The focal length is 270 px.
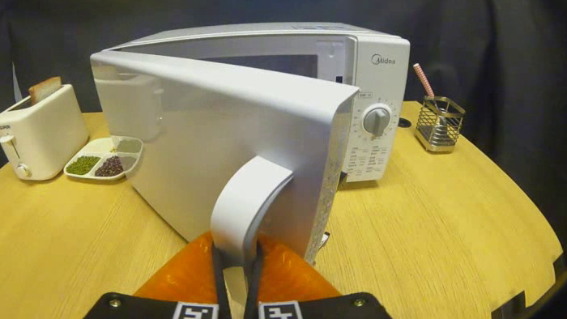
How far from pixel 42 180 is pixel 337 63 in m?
0.57

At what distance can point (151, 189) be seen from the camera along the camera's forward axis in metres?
0.27

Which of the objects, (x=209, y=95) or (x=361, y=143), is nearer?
(x=209, y=95)

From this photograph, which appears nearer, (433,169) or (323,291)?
(323,291)

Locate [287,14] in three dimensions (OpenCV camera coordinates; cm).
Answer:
(2.5, -44.4, 61.9)

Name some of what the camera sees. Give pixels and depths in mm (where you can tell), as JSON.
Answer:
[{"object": "door", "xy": [216, 139], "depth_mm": 141}, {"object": "wire holder", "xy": [439, 123]}, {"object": "toaster", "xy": [40, 131], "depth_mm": 327}, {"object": "wooden table", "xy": [38, 240], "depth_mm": 248}, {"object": "divided dish", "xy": [104, 158], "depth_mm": 445}, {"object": "microwave", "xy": [282, 111], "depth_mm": 106}]

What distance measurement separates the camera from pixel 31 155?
324 mm

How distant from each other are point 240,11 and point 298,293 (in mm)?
731

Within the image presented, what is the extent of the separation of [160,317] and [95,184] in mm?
433

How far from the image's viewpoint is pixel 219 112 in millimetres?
129

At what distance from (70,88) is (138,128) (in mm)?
434

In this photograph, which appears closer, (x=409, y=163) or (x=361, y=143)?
(x=361, y=143)

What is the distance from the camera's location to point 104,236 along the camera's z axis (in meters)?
0.29

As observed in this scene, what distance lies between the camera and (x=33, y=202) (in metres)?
0.31

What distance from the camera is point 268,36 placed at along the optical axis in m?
0.25

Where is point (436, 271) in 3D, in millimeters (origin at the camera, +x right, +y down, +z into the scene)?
(190, 159, 254)

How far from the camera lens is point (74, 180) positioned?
38.3cm

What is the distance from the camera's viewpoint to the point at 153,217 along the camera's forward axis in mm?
328
